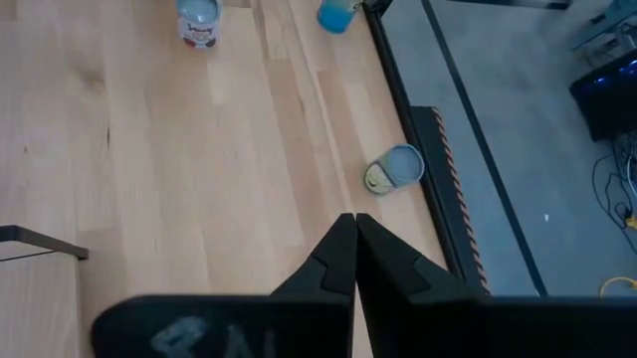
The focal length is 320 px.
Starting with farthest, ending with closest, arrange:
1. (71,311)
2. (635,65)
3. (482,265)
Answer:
1. (635,65)
2. (482,265)
3. (71,311)

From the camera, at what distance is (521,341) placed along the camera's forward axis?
0.03 meters

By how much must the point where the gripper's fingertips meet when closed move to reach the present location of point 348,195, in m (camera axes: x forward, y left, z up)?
(0.423, -0.039, -0.012)

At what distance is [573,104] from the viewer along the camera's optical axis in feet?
7.70

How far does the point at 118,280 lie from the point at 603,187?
2.83 metres

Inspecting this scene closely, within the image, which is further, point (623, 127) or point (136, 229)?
point (623, 127)

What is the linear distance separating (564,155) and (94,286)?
2609mm

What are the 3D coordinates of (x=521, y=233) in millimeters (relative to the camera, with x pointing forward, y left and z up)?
(1789, -1137, -317)

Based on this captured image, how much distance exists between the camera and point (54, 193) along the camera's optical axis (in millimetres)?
389

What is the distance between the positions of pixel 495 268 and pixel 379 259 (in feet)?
6.14

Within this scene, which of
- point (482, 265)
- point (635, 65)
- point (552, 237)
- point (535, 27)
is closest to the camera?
point (482, 265)

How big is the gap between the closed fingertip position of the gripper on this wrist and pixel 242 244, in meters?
0.37

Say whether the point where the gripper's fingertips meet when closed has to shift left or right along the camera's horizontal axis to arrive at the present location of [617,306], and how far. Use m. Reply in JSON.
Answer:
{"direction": "right", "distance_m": 0.022}

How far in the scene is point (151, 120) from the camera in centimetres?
45.6

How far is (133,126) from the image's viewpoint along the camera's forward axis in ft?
1.46

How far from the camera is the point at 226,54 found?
530 millimetres

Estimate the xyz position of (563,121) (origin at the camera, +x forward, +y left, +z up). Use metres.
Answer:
(2.239, -1.730, 0.388)

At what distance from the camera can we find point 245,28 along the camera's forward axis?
1.833 feet

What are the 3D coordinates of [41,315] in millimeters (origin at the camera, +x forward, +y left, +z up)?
(317, 277, -139)

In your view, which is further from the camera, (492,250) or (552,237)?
(552,237)

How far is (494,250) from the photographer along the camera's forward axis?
168.4 centimetres

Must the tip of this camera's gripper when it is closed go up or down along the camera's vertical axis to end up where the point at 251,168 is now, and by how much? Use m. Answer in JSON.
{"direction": "up", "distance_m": 0.031}

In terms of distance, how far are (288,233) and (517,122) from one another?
82.96 inches

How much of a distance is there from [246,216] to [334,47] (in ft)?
1.21

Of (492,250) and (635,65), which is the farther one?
(635,65)

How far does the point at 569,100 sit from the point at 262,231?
277.4cm

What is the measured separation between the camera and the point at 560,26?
2618mm
